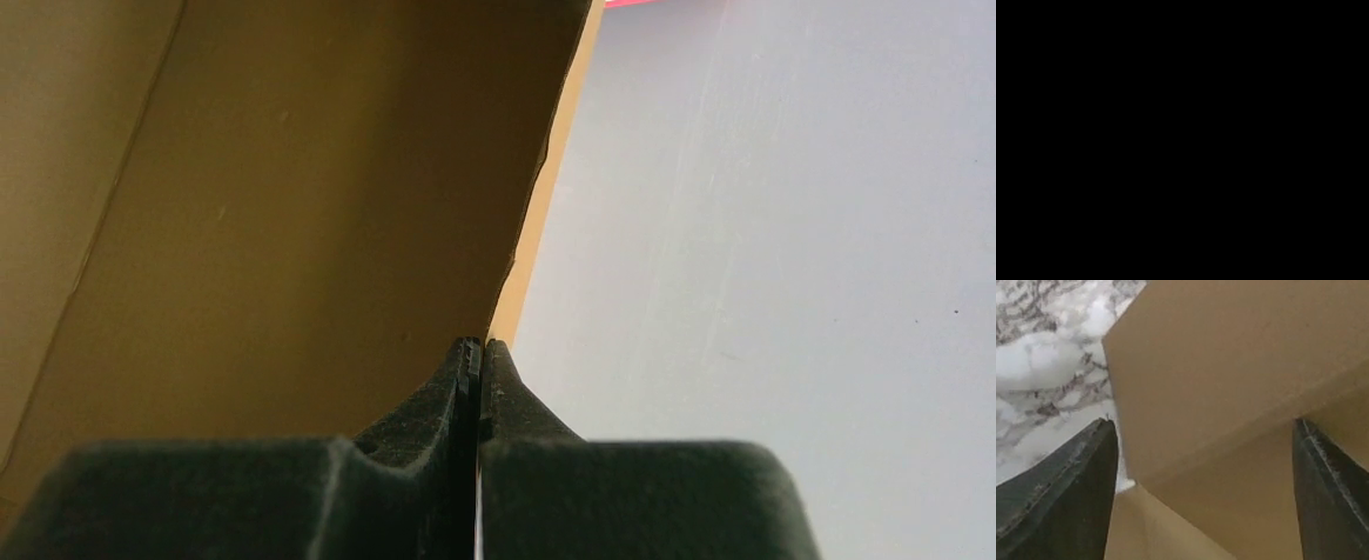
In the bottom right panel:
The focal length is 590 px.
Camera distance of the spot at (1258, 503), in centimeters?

I'd estimate 19.5 centimeters.

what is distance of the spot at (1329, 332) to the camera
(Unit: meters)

0.124 meters from the camera.

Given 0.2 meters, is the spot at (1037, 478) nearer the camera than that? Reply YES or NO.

YES.

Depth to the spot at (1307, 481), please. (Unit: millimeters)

Depth: 120 millimeters.

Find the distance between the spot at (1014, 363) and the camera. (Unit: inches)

Roughly 9.1 inches from the viewpoint.

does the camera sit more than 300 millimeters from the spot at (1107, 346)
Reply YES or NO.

NO.

